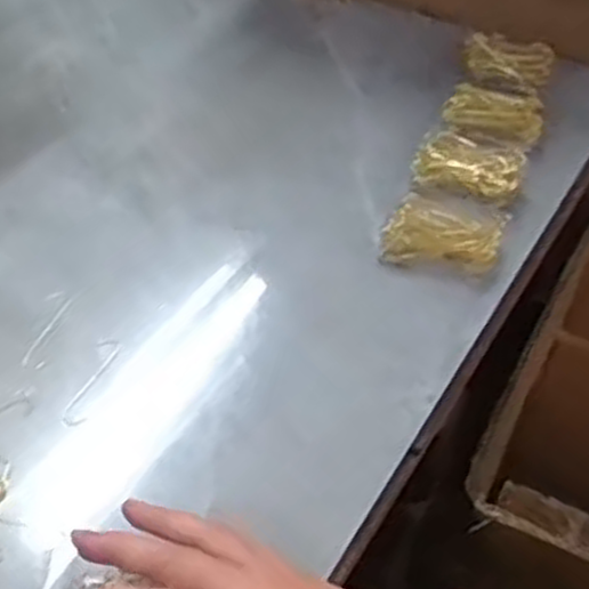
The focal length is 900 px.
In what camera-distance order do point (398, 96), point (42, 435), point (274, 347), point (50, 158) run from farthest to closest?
point (398, 96) → point (50, 158) → point (274, 347) → point (42, 435)

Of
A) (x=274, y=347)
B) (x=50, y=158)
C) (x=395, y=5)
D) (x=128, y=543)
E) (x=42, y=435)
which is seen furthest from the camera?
(x=395, y=5)

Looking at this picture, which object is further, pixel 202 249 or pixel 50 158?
pixel 50 158

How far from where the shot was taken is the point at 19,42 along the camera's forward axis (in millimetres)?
773

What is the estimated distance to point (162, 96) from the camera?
0.73 metres

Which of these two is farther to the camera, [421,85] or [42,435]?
[421,85]

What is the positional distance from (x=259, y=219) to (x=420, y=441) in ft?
0.61

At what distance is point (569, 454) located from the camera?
98.5cm

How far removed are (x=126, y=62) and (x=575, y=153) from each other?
0.36 meters

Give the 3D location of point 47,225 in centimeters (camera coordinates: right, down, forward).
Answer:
(-16.8, -4.7, 60.8)

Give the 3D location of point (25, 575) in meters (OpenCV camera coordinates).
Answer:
(-0.131, 0.137, 0.424)

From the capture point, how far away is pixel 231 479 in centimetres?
47.3

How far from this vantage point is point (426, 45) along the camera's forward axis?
79.2cm

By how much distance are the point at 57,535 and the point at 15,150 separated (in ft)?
1.09

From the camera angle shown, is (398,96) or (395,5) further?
(395,5)

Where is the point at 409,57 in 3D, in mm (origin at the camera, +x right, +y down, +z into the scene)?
(93, -195, 776)

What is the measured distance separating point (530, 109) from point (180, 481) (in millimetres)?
400

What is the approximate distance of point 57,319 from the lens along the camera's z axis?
0.55 m

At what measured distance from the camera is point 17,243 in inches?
23.29

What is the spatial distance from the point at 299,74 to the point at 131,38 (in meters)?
0.15

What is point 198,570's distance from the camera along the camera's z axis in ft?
1.26

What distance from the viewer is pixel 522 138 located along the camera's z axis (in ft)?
2.25

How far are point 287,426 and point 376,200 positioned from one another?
208 mm
